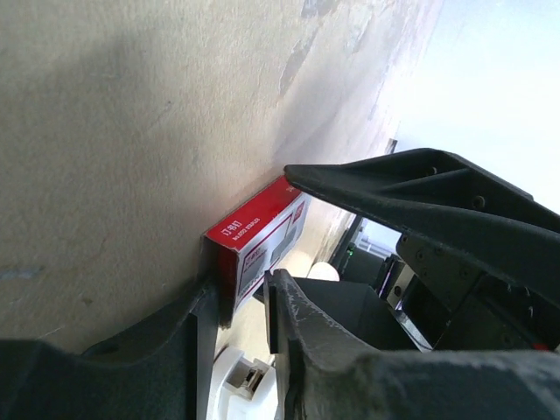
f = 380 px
Need to know the nearer one: pixel <20, 265> or pixel <439, 45>.
pixel <20, 265>

Need to know the nearer one: pixel <409, 131> or pixel <541, 215>.
pixel <541, 215>

Need to know the nearer one: pixel <220, 396> or pixel <53, 295>.
pixel <53, 295>

What's the distance to pixel <192, 70> from the camera position (meters)? Number only.
0.089

